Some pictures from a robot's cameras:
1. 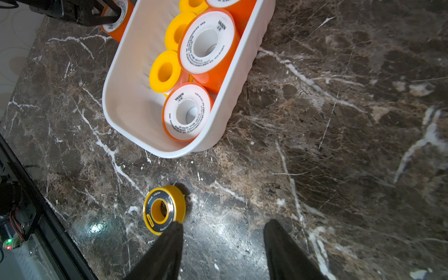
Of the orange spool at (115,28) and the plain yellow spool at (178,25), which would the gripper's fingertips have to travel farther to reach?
The orange spool.

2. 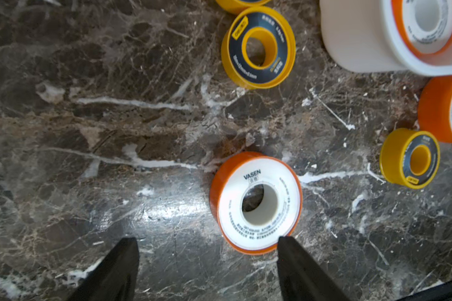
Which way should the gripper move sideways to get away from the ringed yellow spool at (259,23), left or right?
Left.

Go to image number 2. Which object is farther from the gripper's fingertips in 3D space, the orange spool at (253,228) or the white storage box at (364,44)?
The white storage box.

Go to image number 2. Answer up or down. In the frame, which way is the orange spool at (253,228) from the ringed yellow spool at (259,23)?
Down.

